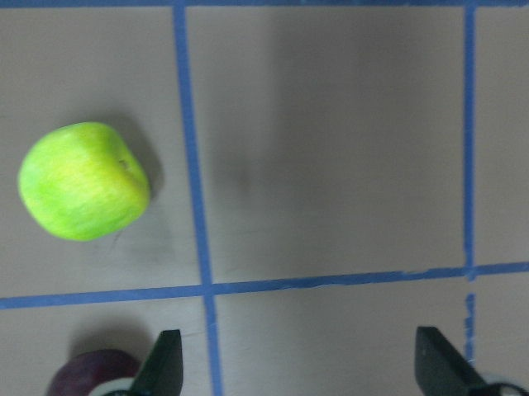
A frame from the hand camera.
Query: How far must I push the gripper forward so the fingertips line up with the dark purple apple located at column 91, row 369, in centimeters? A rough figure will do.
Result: about 12 centimeters
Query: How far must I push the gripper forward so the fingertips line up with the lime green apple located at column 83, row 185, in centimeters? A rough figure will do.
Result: about 8 centimeters
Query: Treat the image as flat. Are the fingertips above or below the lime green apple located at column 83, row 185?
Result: below
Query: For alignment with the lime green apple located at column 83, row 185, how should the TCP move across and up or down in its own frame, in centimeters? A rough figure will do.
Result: left by 13 centimeters / up by 6 centimeters
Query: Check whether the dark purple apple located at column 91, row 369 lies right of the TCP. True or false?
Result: false
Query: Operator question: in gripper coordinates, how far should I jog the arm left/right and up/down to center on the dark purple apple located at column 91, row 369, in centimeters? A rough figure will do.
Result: left by 15 centimeters / down by 8 centimeters
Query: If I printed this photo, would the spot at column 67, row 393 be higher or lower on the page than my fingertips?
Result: lower
